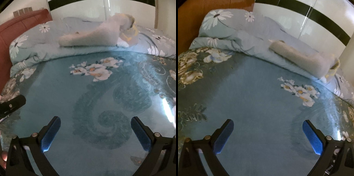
<question>depth of point [138, 64]</question>
<answer>0.287 metres</answer>
<question>distance camera the dark swirl located at [109, 122]</question>
<answer>0.180 metres</answer>
<question>What's the camera depth reading for point [127, 68]?</question>
<answer>0.283 metres</answer>
